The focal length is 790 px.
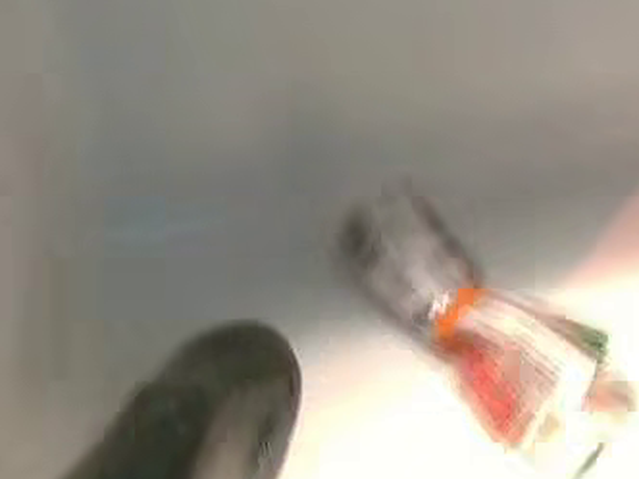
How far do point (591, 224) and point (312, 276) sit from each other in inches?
4.52

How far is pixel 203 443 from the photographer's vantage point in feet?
0.23

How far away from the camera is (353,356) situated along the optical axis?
0.25 m

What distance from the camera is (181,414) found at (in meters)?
0.07

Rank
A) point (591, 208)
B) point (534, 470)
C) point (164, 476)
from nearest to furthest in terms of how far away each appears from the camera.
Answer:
point (164, 476) < point (534, 470) < point (591, 208)

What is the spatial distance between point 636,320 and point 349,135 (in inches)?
5.18

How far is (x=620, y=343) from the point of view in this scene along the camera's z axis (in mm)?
243

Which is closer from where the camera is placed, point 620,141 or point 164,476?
point 164,476

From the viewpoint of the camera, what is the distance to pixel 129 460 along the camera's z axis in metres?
0.07

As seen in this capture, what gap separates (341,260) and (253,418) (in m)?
0.21

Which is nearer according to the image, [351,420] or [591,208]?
[351,420]

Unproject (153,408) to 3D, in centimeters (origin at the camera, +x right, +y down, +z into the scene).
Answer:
(-1.6, 1.6, 7.6)

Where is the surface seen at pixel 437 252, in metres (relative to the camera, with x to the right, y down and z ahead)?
(0.042, 0.005, 0.274)

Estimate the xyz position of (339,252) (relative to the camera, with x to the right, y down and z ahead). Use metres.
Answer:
(0.008, 0.005, 0.290)

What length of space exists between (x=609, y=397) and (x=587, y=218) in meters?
0.11

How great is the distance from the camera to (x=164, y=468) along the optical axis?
68 mm

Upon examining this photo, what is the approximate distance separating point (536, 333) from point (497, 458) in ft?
0.14

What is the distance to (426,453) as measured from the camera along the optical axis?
212mm

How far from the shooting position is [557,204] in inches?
12.49

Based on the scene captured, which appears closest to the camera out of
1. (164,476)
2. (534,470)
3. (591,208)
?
(164,476)

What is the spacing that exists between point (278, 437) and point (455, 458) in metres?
0.13

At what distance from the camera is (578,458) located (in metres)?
0.20
